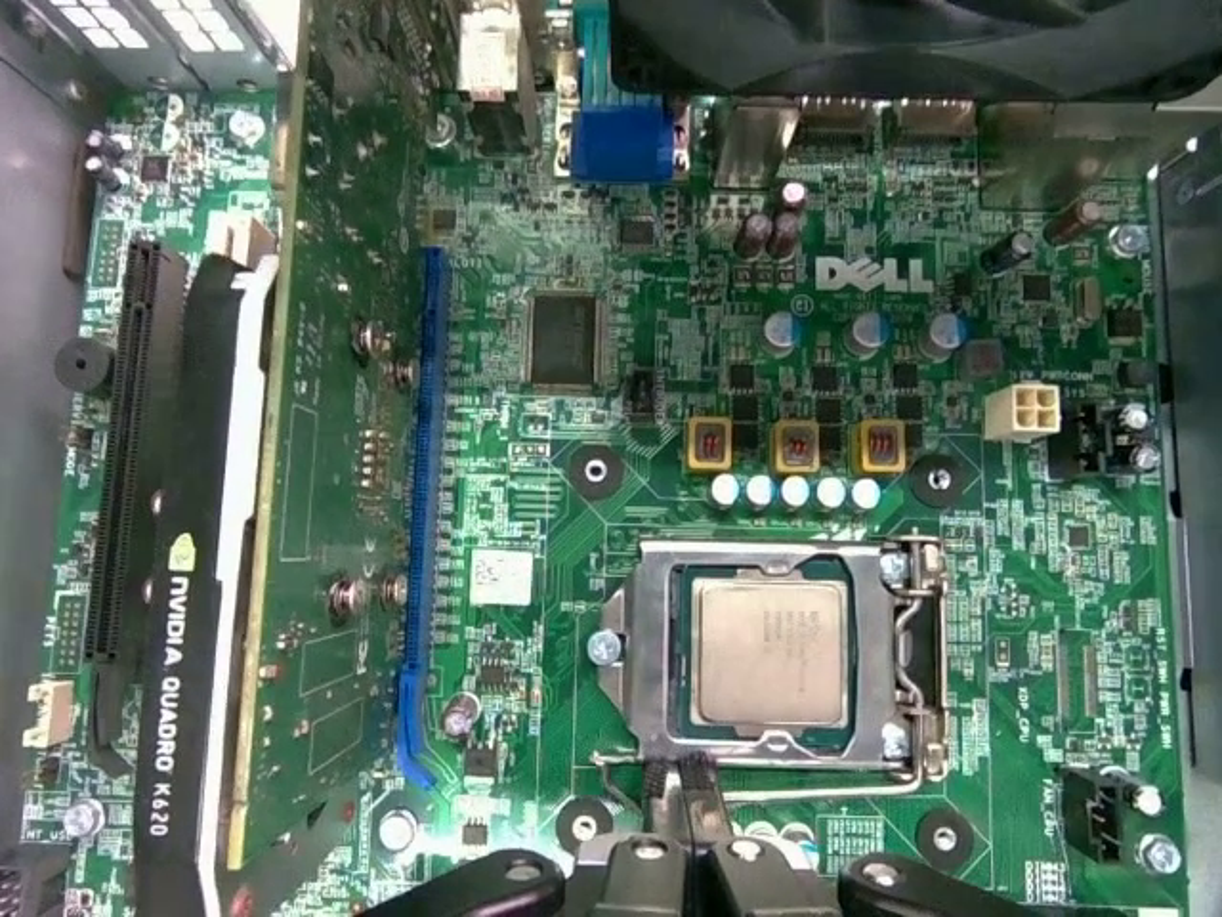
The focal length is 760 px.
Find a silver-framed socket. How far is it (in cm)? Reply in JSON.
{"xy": [650, 595], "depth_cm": 16.0}
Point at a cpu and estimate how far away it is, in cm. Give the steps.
Location: (770, 656)
Opposite edges: (694, 653), (846, 653)
Size in the image = 846 - 694 = 152 px
Actual size ~ 3.1 cm
Depth = focal length * actual size / size in the image = 760 * 3.1 / 152 = 15.5 cm
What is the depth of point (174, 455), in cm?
9.6
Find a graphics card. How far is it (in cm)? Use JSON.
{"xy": [191, 572], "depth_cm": 9.4}
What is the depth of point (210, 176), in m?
0.175
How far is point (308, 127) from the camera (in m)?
0.101
